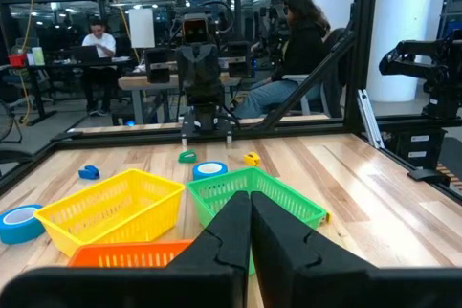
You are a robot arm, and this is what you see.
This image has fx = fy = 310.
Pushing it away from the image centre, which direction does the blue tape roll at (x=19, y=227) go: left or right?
left
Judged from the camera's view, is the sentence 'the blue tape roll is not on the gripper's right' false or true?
true
